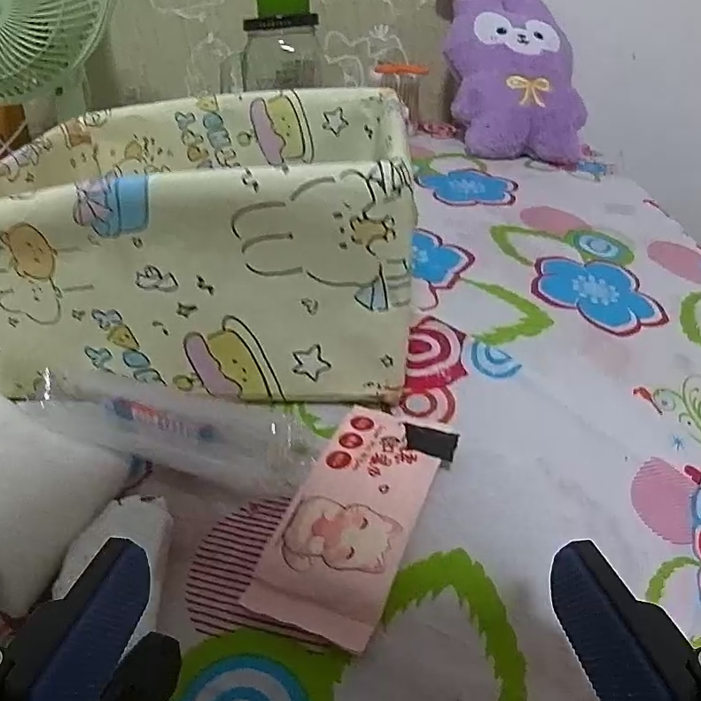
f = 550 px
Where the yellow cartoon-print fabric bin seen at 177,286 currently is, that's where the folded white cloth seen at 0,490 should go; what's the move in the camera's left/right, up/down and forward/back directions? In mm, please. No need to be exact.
right: 57 millimetres / up: 70 millimetres / forward: 27 millimetres
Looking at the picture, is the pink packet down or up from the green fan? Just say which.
down
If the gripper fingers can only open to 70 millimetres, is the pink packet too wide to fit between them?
no
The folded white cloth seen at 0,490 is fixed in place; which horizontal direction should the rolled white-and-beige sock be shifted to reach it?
left
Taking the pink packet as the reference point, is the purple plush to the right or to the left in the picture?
right
